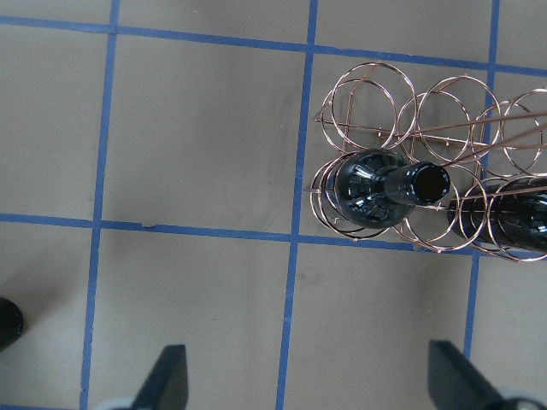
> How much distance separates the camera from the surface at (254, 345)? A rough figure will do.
Close to 20 inches.
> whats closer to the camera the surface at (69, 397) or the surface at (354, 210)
The surface at (354, 210), by the look of it.
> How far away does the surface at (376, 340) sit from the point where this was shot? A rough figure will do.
20 inches from the camera.
